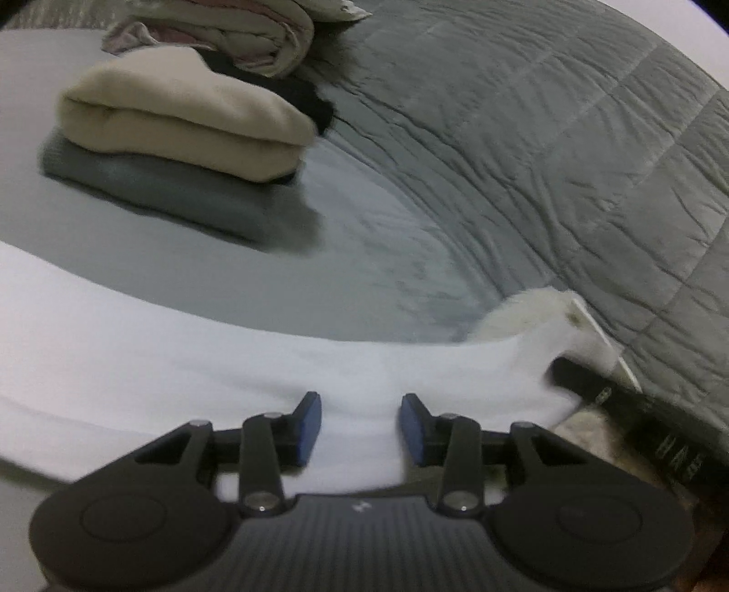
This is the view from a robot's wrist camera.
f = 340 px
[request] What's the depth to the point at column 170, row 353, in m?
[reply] Close to 0.141 m.
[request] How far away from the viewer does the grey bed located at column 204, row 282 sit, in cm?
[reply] 18.4 cm.
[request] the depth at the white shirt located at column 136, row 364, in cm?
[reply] 12.7 cm or so.
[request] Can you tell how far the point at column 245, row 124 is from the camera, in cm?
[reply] Depth: 16.6 cm.
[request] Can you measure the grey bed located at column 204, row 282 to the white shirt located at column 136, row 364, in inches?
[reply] Straight line: 2.8 in.
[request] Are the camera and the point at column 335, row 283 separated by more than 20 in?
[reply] nope
